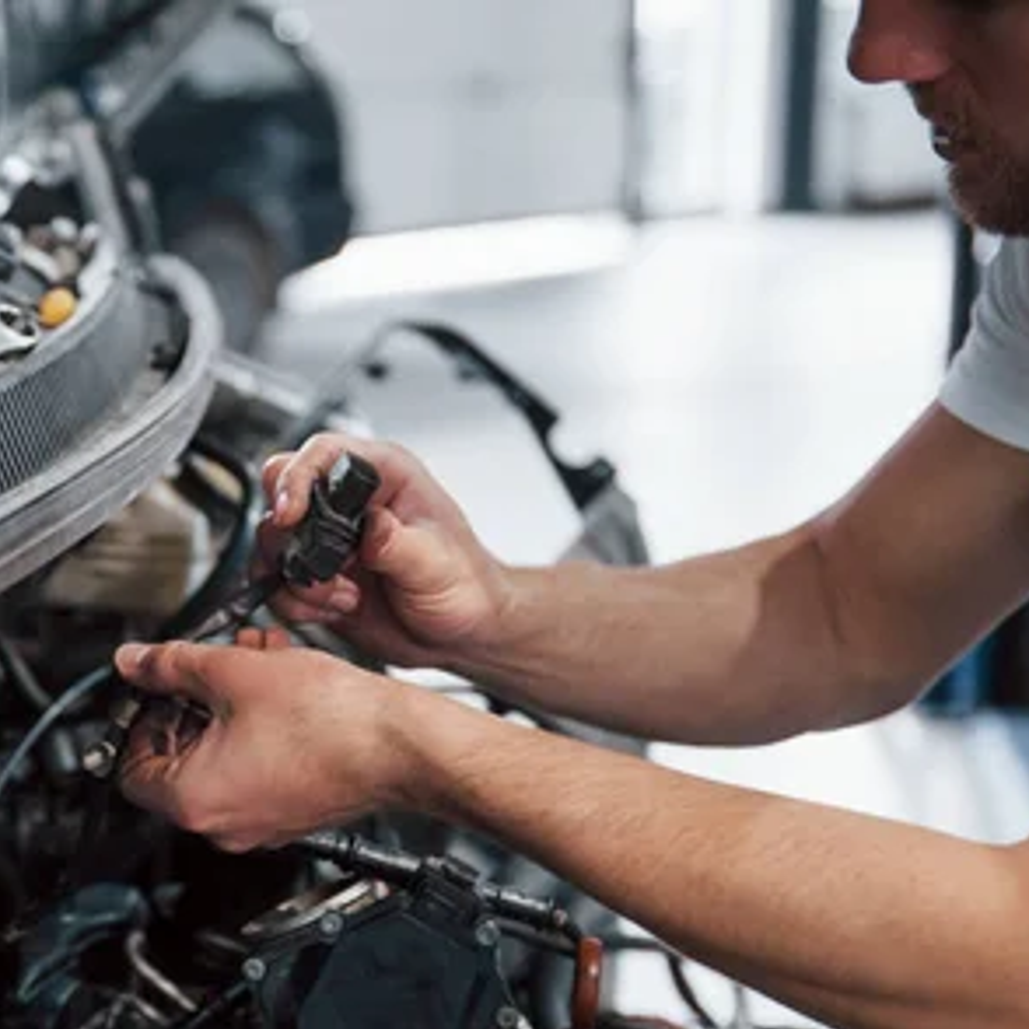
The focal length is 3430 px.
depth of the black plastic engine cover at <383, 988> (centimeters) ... 166
